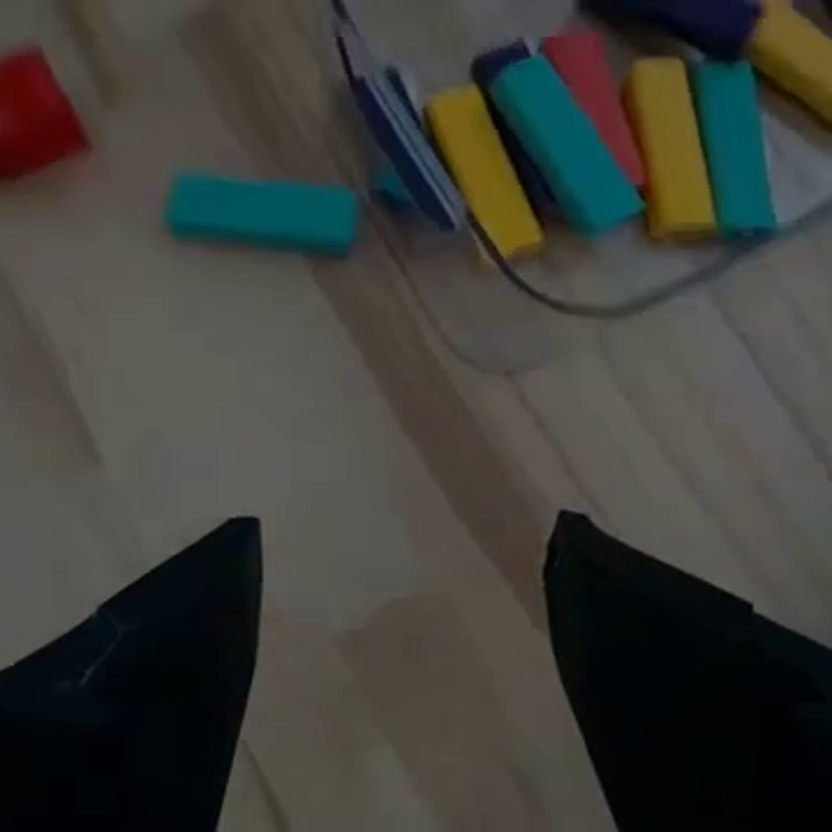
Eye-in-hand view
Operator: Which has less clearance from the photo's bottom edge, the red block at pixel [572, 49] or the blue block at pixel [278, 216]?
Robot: the blue block
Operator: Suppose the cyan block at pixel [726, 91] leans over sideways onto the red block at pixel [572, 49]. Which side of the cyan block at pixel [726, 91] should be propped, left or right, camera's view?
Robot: left
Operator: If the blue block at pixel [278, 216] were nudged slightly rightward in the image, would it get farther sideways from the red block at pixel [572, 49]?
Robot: no
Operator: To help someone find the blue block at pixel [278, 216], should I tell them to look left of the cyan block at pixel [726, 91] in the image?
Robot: yes
